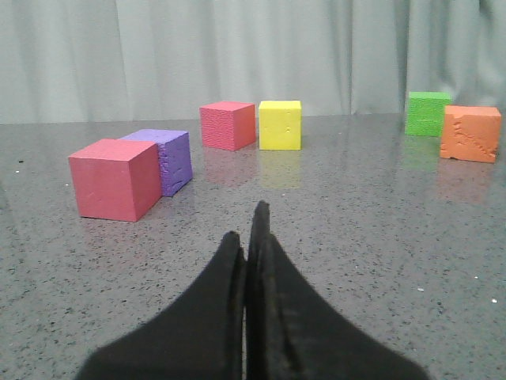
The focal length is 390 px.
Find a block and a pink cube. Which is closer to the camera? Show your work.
Block: pixel (115, 172), depth ≈ 34.8 cm
Pink cube: pixel (227, 122), depth ≈ 55.7 cm
Compare the depths: 34.8 < 55.7
Answer: block
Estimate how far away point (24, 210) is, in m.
0.39
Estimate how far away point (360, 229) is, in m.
0.34
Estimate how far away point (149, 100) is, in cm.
76.7
